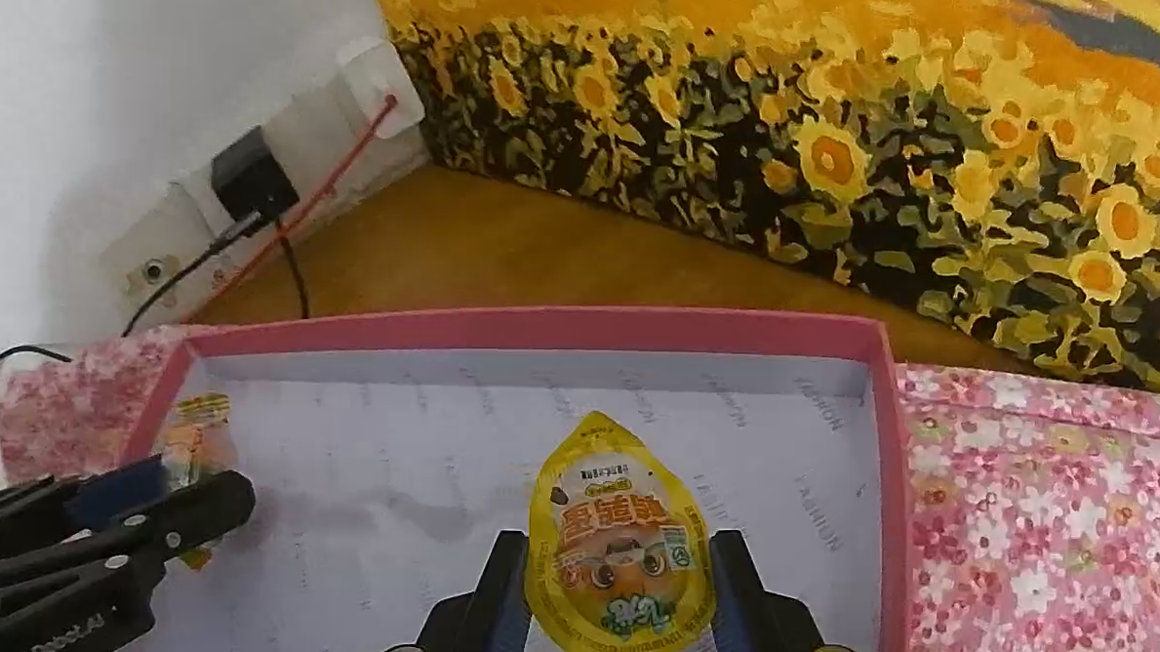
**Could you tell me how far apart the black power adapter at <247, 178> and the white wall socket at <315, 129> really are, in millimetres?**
approx. 83 millimetres

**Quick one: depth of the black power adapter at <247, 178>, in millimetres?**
approx. 254 millimetres

